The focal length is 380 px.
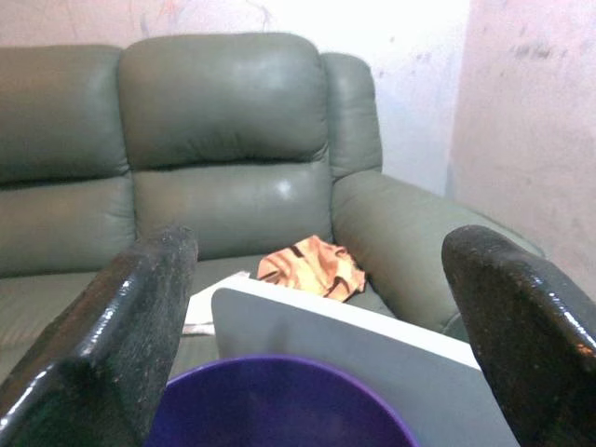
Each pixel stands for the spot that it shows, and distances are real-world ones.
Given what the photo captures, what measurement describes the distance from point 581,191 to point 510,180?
20.0 centimetres

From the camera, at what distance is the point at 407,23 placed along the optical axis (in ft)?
3.747

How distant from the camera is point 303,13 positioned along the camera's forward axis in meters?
1.103

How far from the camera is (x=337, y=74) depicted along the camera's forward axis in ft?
3.326

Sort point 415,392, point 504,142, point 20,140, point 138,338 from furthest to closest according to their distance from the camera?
point 504,142, point 20,140, point 415,392, point 138,338

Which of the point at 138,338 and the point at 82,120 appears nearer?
the point at 138,338

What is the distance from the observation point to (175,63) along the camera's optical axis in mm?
899

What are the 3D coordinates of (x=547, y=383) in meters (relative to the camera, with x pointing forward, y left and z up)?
(0.063, -0.042, -0.028)

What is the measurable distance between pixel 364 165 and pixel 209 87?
435mm

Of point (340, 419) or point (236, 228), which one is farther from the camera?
point (236, 228)

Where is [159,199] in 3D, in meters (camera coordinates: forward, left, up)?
(0.915, 0.335, 0.046)

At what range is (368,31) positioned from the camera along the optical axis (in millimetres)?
1138

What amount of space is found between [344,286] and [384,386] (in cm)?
40.5

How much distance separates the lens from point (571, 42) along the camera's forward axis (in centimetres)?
84.1

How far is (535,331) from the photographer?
64 mm

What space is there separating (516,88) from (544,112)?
0.392 ft

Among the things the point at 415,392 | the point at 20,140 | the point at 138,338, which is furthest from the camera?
the point at 20,140

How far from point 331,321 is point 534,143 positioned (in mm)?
853

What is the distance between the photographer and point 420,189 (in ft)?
2.824

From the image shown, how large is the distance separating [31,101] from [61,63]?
11.7cm

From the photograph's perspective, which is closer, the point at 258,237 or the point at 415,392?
the point at 415,392

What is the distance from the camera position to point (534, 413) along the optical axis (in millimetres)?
67

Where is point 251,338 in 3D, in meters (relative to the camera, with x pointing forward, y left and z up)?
(0.430, 0.052, -0.137)
